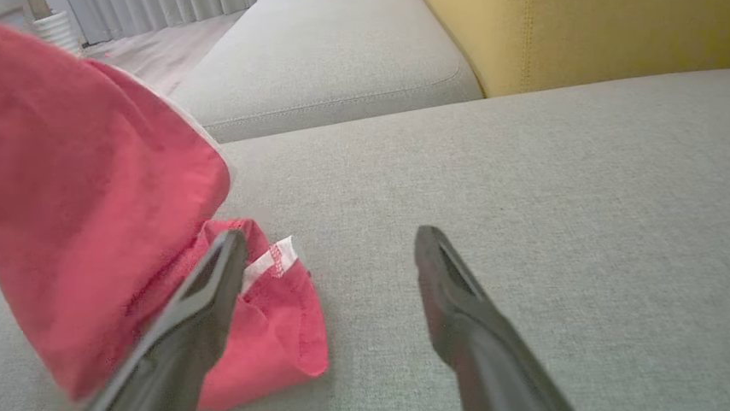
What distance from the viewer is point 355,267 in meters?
0.267

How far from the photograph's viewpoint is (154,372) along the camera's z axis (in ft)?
0.219

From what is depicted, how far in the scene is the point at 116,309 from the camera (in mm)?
190

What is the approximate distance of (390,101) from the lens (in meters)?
0.629

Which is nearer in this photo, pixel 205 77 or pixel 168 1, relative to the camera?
pixel 205 77

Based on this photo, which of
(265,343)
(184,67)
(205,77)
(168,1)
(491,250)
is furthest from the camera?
(168,1)

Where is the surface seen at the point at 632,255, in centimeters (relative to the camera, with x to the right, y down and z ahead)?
(14.9, 2.8, 24.8)

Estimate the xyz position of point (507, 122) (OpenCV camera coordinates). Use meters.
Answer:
(0.129, -0.075, 0.396)

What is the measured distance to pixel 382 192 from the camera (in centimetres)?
32.5

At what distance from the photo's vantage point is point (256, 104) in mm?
649

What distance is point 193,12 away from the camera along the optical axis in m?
3.552

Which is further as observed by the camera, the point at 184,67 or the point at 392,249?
the point at 184,67

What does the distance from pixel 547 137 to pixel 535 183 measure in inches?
2.84

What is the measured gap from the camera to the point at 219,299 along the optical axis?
8.6 cm

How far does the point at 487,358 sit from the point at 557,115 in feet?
1.204

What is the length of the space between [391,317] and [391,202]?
0.101 metres

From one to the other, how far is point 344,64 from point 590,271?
1.760 ft

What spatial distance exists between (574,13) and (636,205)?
1.106 ft

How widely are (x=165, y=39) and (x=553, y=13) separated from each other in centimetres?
333.2

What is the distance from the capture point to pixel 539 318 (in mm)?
223

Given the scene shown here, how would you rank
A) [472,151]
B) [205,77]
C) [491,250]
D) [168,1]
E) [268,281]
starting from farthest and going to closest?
[168,1] → [205,77] → [472,151] → [491,250] → [268,281]

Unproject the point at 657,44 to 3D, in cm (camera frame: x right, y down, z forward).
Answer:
(35.1, -19.4, 53.2)
